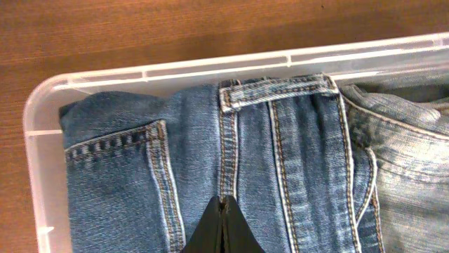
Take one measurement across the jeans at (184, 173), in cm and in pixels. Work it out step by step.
Physical size ≈ 18.1 cm
Opposite edges: (68, 181), (375, 161)
Apparent size = √((375 - 68)² + (181 - 161)²) = 308 px
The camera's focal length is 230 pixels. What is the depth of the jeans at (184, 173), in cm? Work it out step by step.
Depth = focal length · physical size / apparent size = 230 · 18.1 / 308 = 13.5 cm
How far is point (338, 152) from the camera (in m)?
0.124
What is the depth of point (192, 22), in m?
0.264
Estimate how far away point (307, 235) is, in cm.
13.8
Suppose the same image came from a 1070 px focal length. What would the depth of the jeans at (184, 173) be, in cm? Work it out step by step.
Depth = focal length · physical size / apparent size = 1070 · 18.1 / 308 = 62.9 cm
